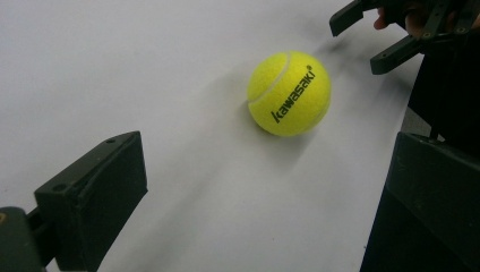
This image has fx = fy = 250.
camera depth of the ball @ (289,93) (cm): 17.0
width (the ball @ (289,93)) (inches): 2.4
